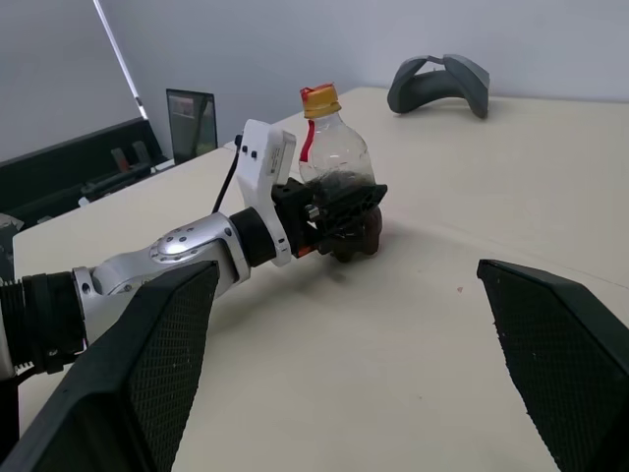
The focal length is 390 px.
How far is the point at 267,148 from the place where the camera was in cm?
27.3

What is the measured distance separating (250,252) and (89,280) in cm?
11.2

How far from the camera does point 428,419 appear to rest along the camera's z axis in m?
0.230

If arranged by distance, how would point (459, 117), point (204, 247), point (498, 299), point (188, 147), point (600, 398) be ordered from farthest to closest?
point (188, 147), point (459, 117), point (204, 247), point (498, 299), point (600, 398)

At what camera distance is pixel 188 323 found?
3.15 inches

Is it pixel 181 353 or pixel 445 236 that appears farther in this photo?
pixel 445 236

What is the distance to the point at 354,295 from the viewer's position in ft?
1.075

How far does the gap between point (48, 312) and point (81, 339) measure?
2.7 centimetres

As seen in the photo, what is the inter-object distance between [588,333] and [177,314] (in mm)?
73

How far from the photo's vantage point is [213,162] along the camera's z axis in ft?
2.240

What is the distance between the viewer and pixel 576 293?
0.238 feet

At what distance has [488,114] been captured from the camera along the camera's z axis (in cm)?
59.9

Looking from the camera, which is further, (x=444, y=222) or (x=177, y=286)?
(x=444, y=222)

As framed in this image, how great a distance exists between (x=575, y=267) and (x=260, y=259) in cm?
24.9

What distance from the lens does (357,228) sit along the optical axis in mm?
342

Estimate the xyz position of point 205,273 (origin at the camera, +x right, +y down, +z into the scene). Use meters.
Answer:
(-0.025, 0.009, 0.093)

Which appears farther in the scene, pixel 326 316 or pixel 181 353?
pixel 326 316

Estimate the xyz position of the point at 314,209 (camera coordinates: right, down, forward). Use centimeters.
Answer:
(0.5, -2.2, 31.5)

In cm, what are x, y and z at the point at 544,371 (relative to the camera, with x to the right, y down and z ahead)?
(4.6, 2.6, 7.5)

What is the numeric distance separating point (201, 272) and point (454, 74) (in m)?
0.589

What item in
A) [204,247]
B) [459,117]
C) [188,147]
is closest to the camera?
[204,247]

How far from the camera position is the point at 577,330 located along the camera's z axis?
6.6 centimetres
